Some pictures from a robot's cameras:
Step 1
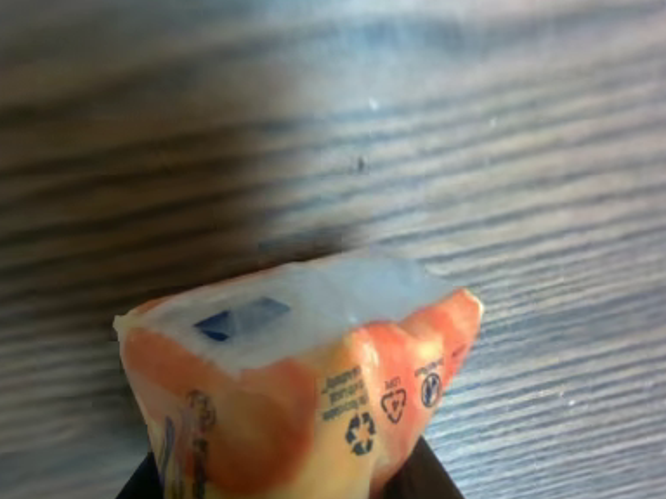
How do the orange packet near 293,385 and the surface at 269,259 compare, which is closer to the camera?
the orange packet near 293,385
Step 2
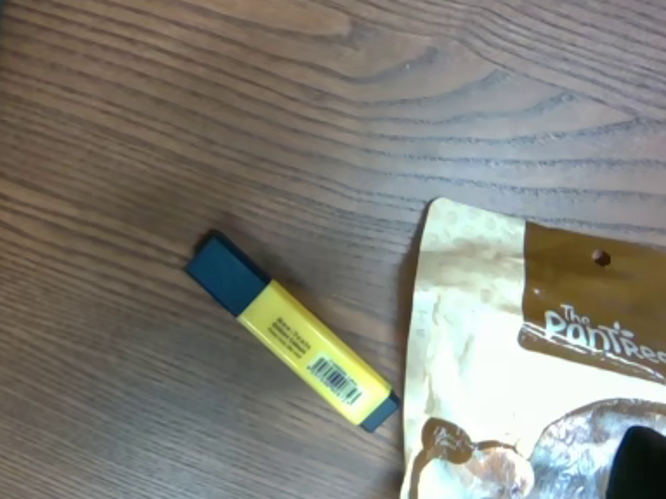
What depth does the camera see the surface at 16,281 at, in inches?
roughly 10.2in
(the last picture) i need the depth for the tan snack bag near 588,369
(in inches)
roughly 9.3in
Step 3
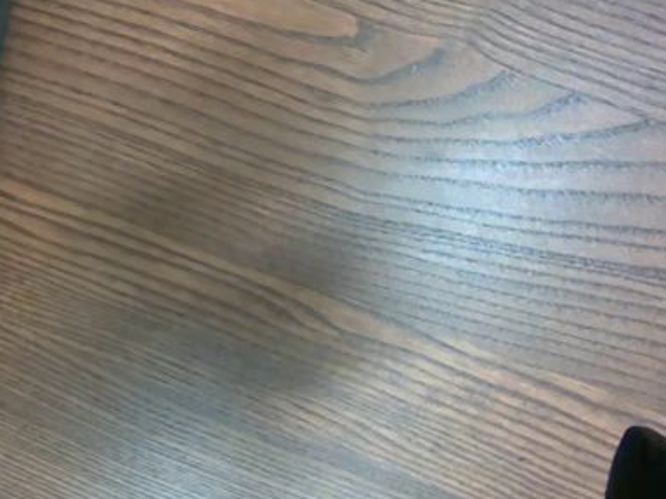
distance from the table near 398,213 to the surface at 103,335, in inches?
roughly 6.0in
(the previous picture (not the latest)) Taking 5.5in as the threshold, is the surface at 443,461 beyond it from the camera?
yes
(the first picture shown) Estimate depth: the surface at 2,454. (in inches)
roughly 4.5in
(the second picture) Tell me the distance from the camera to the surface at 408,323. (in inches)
roughly 10.6in
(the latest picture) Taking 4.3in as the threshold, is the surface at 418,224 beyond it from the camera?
yes
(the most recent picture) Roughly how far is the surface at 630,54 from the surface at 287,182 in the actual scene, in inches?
roughly 6.2in
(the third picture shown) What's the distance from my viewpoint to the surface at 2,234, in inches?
roughly 10.1in
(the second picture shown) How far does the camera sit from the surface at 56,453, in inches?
roughly 10.6in
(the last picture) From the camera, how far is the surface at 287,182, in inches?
roughly 10.2in
